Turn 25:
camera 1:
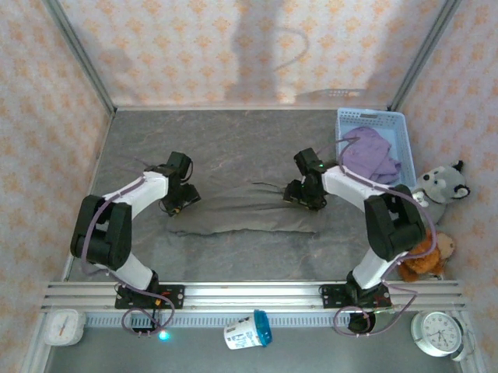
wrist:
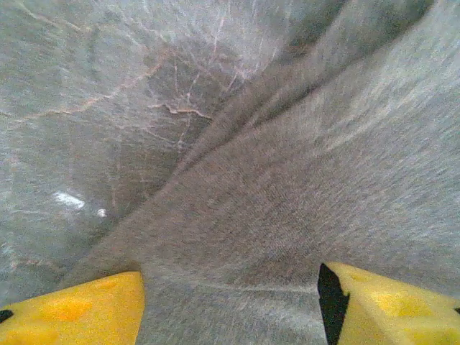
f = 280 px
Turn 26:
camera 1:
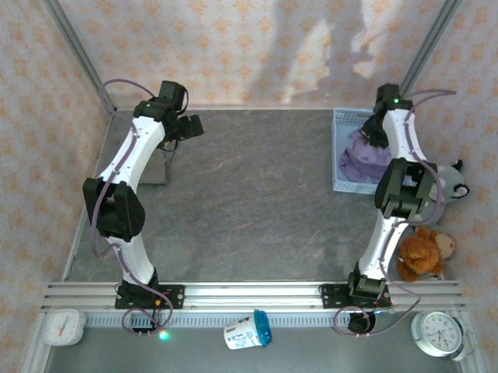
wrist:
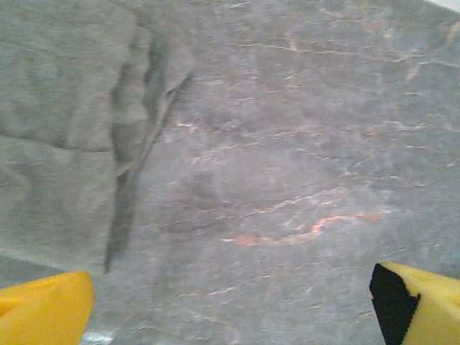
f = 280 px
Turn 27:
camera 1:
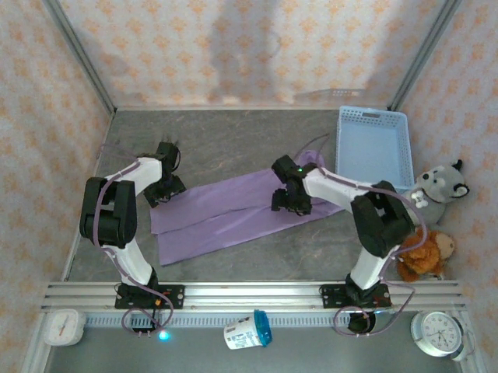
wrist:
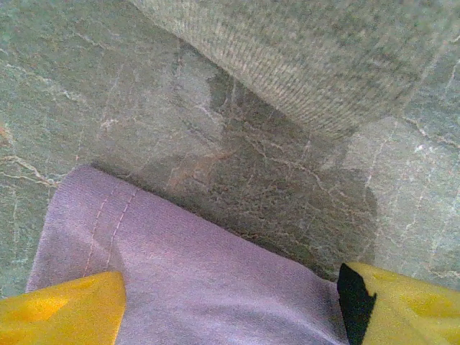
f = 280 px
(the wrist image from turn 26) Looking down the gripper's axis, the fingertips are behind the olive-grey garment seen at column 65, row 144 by 5.6 inches.
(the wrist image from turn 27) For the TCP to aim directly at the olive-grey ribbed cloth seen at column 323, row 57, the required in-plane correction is 0.5 inches right and 2.7 inches up.
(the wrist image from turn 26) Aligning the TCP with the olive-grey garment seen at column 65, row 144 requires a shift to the left.
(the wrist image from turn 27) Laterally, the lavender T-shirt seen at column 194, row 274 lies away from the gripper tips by 0.5 inches left.
